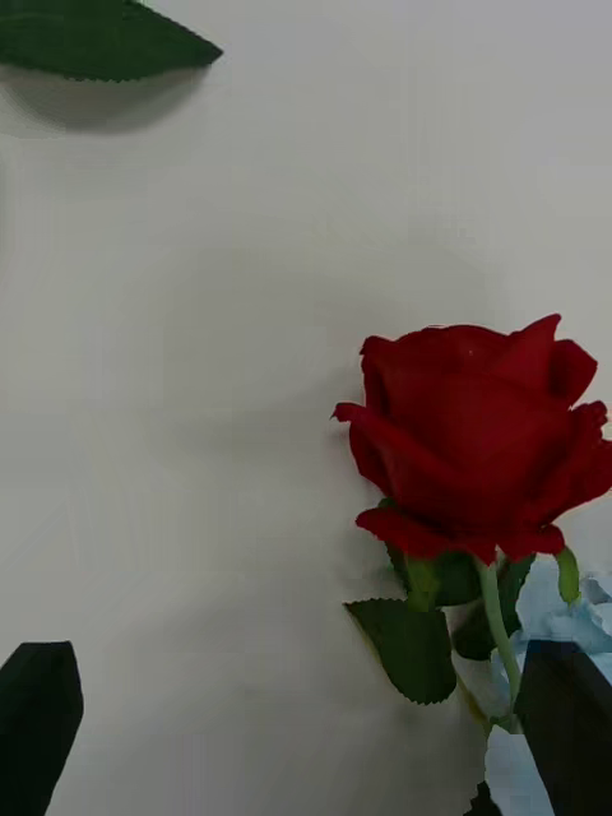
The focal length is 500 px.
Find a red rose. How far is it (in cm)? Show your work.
Pixel: (477, 440)
Edges: (458, 325), (491, 561)
Size in the image = √((491 − 458)² + (561 − 325)²) = 238 px
Actual size ≈ 6.4 cm
Depth = focal length × actual size / size in the image = 500 × 6.4 / 238 = 13.4 cm
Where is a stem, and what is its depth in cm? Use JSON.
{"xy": [487, 576], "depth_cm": 17.5}
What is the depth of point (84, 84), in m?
0.167
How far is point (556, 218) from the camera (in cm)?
21.4
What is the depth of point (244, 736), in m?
0.179
